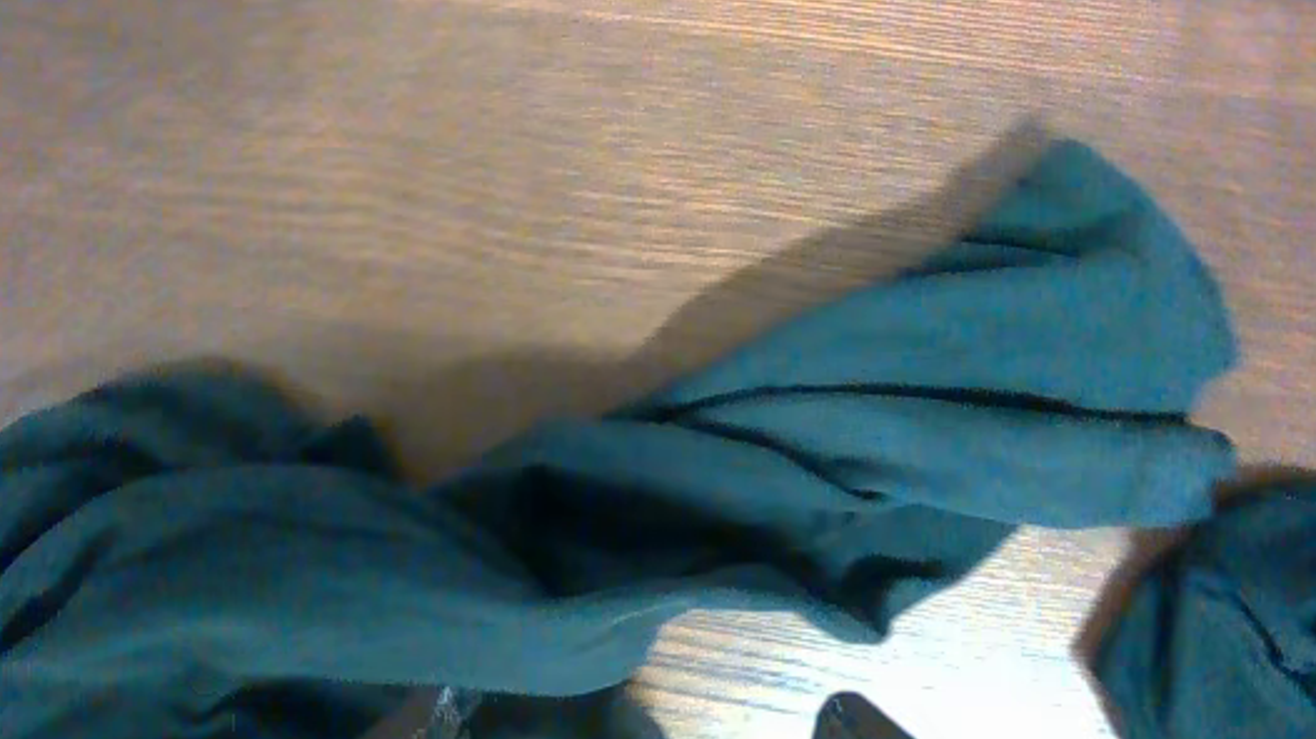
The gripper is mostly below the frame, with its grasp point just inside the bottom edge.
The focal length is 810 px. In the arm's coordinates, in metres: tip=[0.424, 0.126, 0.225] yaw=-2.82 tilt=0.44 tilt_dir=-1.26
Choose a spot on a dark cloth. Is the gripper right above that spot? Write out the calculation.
Dark cloth: at (196, 585)
Where the gripper would land: (636, 535)
Offset right in the image ≈ -0.138 m
Offset up in the image ≈ -0.010 m
Image right, in the arm's axes = (cos(yaw), sin(yaw)) = (cos(-2.82), sin(-2.82)) = (-0.949, -0.316)
Image up, in the arm's axes = (-sin(yaw), cos(yaw)) = (0.316, -0.949)
Move = offset right · image right + offset up · image up = -0.138 · (-0.949, -0.316) + (-0.010) · (0.316, -0.949) = (0.128, 0.053) m
New position = tip + move = (0.424, 0.126) + (0.128, 0.053) = (0.552, 0.179) m
Distance to move = √(0.128² + 0.053²) = 0.139 m
Lined up (within 0.02 m)? 0.139 ≥ 0.02, so no
